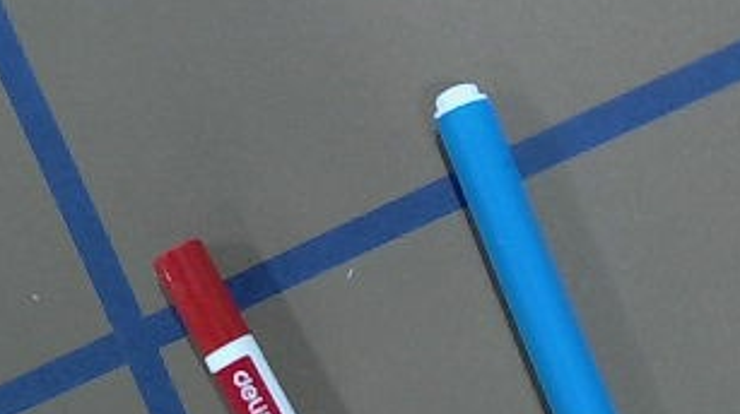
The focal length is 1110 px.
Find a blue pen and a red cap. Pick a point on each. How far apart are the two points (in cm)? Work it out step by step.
Blue pen: at (483, 160), depth ~ 29.4 cm
Red cap: at (186, 273), depth ~ 30.7 cm
Offset across the image ~ 8.5 cm
Depth offset = 30.7 - 29.4 = 1.3 cm
Straight-line distance = sqrt(offset across the image**2 + depth offset**2) = sqrt(8.5**2 + 1.3**2) = 8.6 cm
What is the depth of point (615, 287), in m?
0.298
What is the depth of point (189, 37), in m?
0.322
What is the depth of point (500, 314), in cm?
30.3
